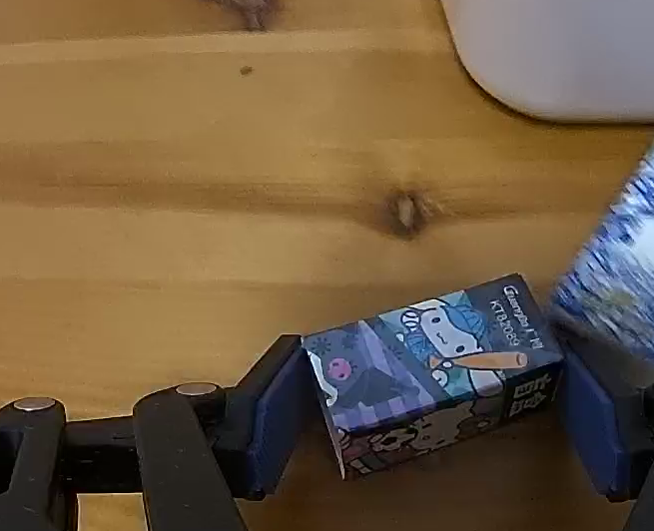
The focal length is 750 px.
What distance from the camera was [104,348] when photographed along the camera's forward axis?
18.1 centimetres

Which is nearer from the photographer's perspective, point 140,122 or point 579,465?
point 579,465

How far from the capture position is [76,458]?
0.326 feet

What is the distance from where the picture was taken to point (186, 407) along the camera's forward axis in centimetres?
10.5

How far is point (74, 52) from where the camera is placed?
0.24 m

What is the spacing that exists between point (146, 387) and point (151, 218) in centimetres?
5.0

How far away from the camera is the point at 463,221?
0.20 metres

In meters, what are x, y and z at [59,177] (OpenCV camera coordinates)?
(-0.081, -0.024, 0.212)

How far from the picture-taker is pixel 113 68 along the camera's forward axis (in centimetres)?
23.6

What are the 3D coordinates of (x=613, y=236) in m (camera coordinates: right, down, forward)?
(0.066, -0.006, 0.164)

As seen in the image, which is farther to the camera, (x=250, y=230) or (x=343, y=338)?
(x=250, y=230)

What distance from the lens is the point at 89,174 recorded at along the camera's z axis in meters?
0.21

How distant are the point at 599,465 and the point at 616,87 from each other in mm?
116

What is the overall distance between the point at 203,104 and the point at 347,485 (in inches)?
4.89

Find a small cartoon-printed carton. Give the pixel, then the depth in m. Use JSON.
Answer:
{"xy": [434, 384], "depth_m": 0.138}

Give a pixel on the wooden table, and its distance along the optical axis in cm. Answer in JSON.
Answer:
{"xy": [90, 143], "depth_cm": 21.9}

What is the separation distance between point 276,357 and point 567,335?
58mm

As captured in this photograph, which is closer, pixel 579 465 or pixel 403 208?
pixel 579 465

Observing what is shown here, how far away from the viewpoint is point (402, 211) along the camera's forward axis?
0.649ft
